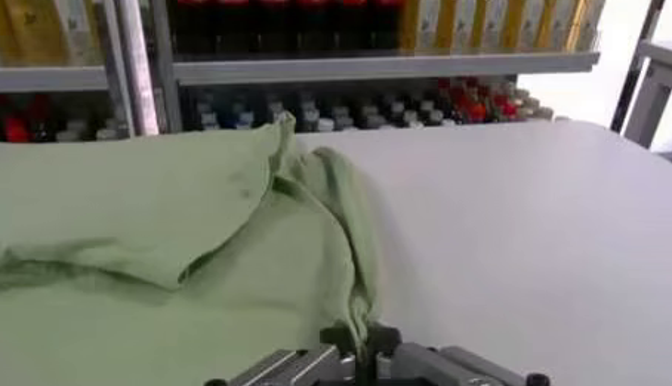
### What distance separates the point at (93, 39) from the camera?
84.4 centimetres

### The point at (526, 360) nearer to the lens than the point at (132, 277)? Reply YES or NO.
YES

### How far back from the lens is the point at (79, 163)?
36.5 centimetres

